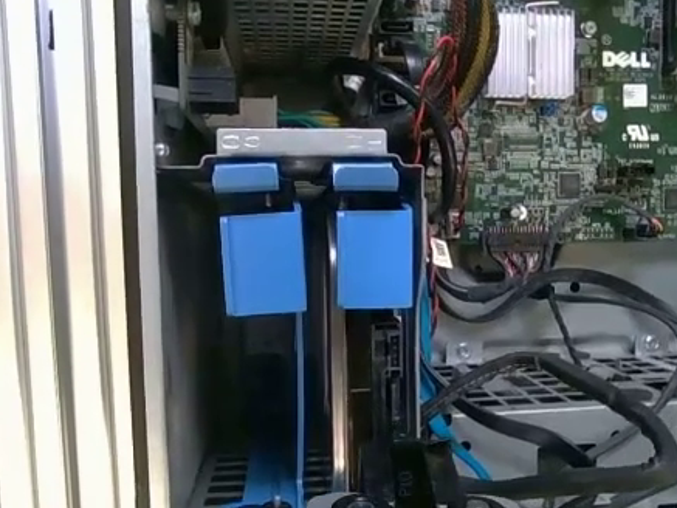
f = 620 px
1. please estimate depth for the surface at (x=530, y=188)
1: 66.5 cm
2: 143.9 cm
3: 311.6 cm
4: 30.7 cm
4: 30.7 cm
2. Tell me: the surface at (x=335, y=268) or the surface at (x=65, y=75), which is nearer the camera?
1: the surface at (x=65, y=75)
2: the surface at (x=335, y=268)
2: the surface at (x=335, y=268)
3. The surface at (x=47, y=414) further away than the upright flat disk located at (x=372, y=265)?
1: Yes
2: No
1: Yes
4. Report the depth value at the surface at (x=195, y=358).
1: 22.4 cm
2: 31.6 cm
1: 22.4 cm
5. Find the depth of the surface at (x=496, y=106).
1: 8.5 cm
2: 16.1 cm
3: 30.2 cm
3: 30.2 cm
